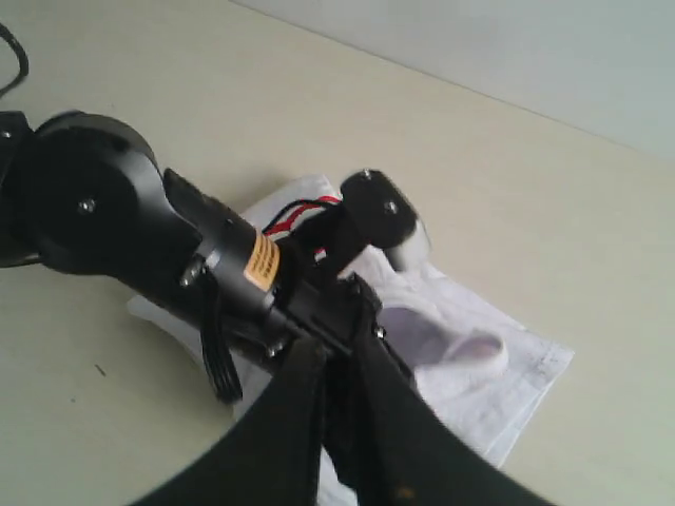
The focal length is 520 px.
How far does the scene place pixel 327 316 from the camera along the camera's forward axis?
29.4 centimetres

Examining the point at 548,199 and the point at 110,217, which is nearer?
the point at 110,217

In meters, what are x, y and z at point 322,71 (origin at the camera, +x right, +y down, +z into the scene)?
(-0.017, -0.208, 0.668)

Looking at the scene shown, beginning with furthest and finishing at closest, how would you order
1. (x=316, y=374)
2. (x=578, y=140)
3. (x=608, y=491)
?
(x=578, y=140), (x=608, y=491), (x=316, y=374)

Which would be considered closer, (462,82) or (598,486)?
(598,486)

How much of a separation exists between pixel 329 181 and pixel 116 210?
353mm

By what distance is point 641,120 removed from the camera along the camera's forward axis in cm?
56.5

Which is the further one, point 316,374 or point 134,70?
point 134,70

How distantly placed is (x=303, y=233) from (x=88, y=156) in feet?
0.454

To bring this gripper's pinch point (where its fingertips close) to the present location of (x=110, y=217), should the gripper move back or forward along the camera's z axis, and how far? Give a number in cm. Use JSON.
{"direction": "forward", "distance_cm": 12.4}

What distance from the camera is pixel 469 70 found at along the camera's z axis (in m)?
0.623

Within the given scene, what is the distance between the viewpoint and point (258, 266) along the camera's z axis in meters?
0.280

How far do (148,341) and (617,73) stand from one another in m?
0.531

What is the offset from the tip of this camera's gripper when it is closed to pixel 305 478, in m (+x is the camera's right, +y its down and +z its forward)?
(-0.003, 0.000, -0.051)

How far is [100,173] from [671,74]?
0.519 meters

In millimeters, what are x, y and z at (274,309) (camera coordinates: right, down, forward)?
(-33, 42, 283)

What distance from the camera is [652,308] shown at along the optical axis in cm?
51.1

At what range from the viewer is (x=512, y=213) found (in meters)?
0.566

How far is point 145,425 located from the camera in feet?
1.493

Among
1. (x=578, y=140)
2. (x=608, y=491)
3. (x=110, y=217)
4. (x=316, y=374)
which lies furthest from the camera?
(x=578, y=140)

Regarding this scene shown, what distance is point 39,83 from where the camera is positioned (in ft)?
2.125

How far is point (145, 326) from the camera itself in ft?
1.632

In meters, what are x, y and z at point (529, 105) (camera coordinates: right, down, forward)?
(0.232, -0.152, 0.624)

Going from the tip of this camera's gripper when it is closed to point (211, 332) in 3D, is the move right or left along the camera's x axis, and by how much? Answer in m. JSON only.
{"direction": "left", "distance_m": 0.062}

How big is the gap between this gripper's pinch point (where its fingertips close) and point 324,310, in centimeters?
17.6

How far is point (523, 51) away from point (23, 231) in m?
0.511

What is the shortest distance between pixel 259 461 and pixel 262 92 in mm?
620
